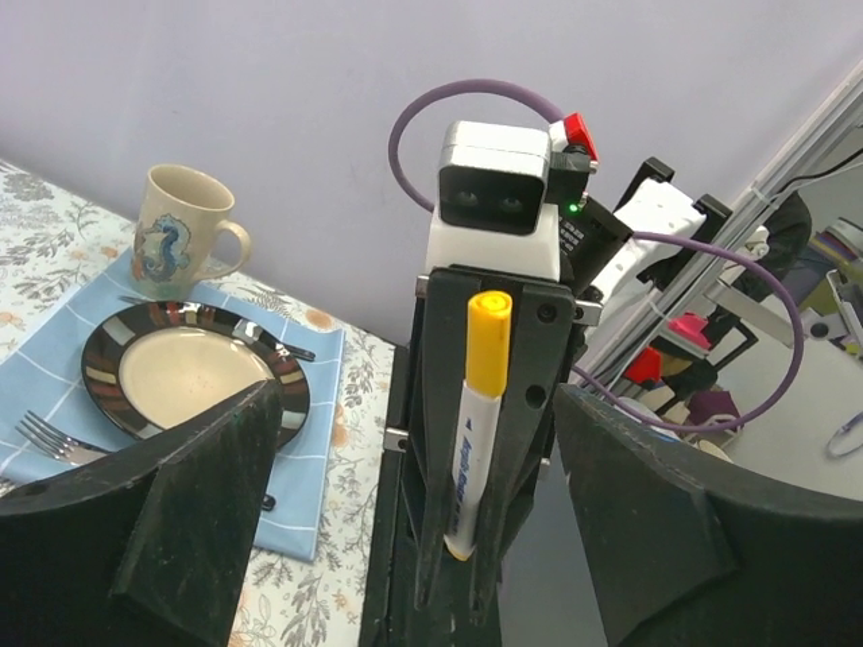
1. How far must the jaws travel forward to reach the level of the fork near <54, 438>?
Approx. 12.0 centimetres.
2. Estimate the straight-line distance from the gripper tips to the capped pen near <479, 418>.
Approx. 2.7 centimetres.
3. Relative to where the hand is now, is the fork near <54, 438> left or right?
Left.
